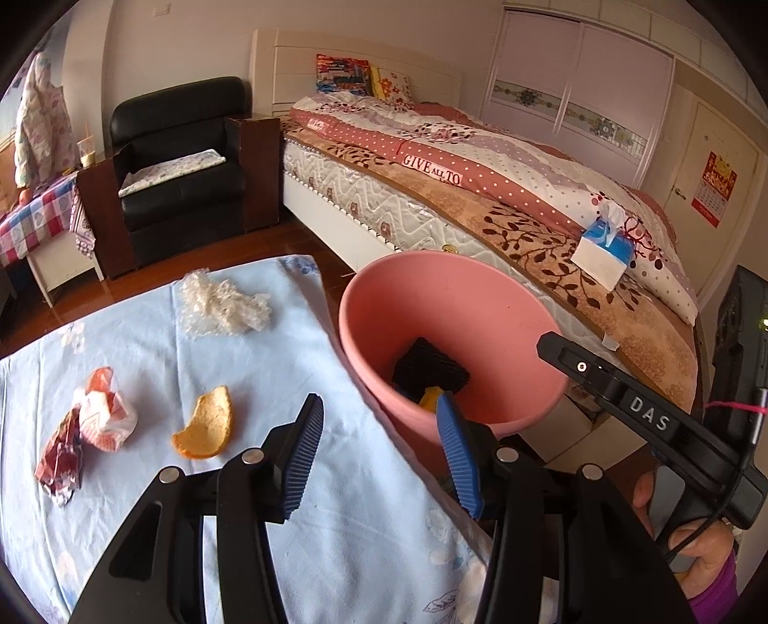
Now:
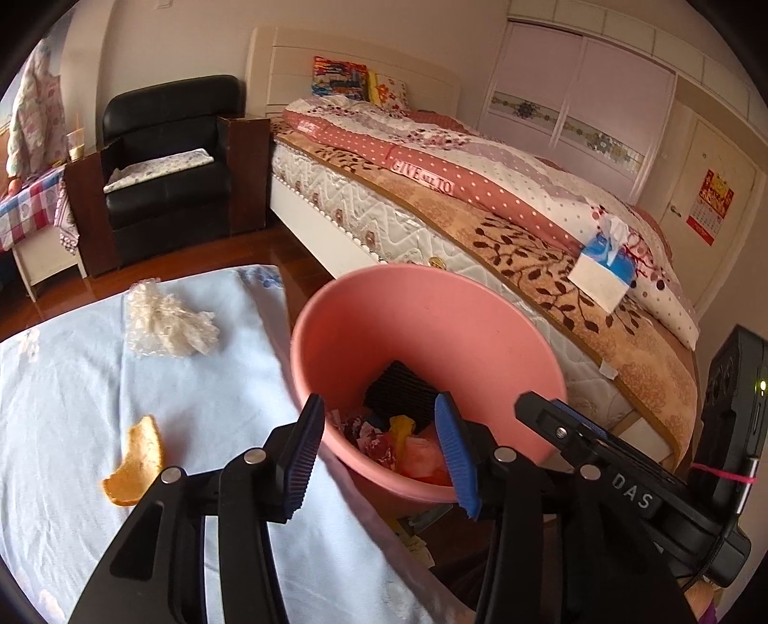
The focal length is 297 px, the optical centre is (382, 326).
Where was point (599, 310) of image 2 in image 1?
[600, 288]
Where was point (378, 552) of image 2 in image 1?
[421, 484]
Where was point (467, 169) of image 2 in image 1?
[474, 162]
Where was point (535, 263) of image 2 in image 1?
[540, 247]
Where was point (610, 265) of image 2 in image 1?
[608, 247]
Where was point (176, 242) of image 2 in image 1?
[193, 241]
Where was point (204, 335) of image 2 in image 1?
[259, 314]
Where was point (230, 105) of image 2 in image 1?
[237, 106]
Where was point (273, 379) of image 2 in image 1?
[323, 348]
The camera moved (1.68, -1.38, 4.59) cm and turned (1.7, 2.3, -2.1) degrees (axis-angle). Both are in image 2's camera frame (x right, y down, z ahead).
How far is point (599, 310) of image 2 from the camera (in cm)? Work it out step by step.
In image 1: (600, 288)
Lens distortion: too large to triangulate
Estimated depth ≈ 38.3 cm
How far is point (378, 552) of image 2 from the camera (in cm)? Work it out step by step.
In image 1: (421, 484)
Lens distortion: too large to triangulate
Estimated depth ≈ 12.8 cm
